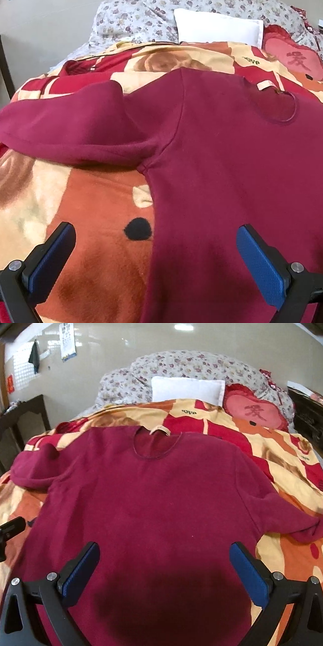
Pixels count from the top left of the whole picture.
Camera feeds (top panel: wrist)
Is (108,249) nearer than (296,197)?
Yes

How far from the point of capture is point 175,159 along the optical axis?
21.8 centimetres

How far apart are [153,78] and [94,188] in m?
0.20

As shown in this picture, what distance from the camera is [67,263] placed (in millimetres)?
147

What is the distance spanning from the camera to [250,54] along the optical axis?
1.595ft

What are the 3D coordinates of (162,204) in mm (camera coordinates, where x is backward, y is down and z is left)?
(-187, 41, -1)

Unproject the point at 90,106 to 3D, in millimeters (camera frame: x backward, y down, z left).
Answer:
(-229, -71, 89)

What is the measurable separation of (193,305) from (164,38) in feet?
2.98

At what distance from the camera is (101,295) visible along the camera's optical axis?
133mm

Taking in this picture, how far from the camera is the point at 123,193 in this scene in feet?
0.67

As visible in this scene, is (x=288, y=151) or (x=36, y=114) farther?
(x=36, y=114)

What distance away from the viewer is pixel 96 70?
0.40 meters

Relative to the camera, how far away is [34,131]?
0.24 metres

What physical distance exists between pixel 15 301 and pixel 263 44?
3.429 feet

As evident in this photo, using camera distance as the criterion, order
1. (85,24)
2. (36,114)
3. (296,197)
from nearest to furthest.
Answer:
(296,197)
(36,114)
(85,24)

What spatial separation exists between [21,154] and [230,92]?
1.049ft

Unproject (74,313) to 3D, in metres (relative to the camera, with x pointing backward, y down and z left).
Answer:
(-0.118, 0.131, 0.075)

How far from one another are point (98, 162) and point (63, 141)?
0.181 feet

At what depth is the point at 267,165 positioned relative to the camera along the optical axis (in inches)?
8.53

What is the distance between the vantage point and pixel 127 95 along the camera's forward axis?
284mm

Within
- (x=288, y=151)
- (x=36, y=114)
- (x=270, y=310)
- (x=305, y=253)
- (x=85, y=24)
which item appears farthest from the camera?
(x=85, y=24)

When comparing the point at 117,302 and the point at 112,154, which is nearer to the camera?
the point at 117,302

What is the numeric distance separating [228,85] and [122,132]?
0.607 feet
